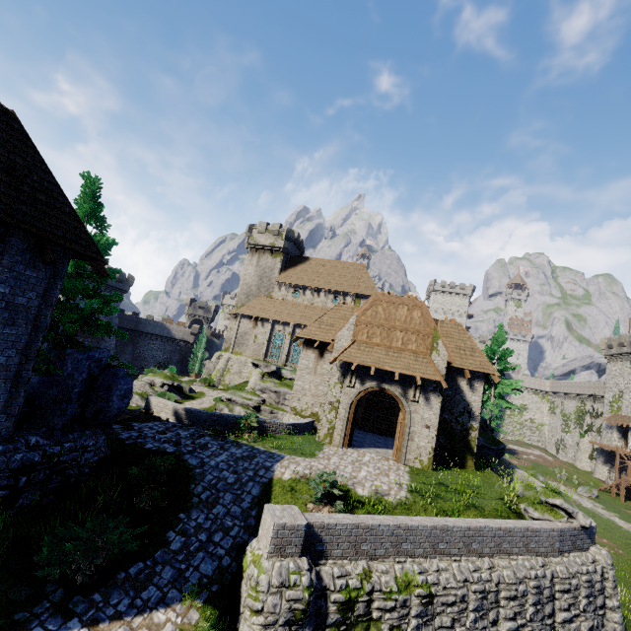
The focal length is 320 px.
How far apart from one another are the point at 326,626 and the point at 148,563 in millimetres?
4941

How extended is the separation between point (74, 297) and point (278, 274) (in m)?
36.2

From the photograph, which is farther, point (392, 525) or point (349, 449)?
point (349, 449)

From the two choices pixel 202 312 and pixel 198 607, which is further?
pixel 202 312

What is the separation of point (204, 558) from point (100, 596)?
2462 mm

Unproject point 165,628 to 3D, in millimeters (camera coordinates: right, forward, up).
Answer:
(-3340, 7008, -6953)

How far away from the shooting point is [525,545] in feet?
39.0

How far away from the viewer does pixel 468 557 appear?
35.6 feet

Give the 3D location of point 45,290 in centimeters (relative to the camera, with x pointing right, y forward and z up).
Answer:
(-726, 850, 68)

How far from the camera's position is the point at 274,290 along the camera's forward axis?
154 feet

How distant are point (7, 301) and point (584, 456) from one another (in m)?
80.9

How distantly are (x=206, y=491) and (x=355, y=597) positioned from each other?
18.4 ft

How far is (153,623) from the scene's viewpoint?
7000 mm

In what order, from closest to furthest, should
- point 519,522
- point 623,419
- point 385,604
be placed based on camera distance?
point 385,604
point 519,522
point 623,419

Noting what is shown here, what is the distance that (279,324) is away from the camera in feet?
139

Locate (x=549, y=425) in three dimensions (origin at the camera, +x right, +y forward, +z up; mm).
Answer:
(54504, 73438, -25588)

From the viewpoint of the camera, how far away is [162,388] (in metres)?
29.6

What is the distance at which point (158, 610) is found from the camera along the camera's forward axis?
23.9 feet

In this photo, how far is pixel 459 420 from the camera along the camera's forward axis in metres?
19.5

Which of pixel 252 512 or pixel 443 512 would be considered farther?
pixel 443 512

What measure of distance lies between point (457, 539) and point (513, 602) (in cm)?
284

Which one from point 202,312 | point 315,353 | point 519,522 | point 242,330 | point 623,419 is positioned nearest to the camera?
point 519,522

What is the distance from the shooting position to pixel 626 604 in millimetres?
16047
